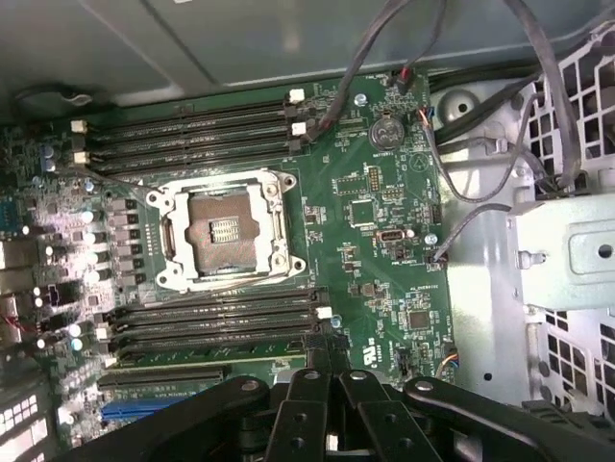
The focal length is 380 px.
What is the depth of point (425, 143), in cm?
24.6
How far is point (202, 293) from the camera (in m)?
0.257
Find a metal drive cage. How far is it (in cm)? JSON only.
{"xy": [567, 251], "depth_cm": 16.3}
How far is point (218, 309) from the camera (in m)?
0.258
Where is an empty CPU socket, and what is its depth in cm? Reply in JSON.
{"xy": [224, 232], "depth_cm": 25.5}
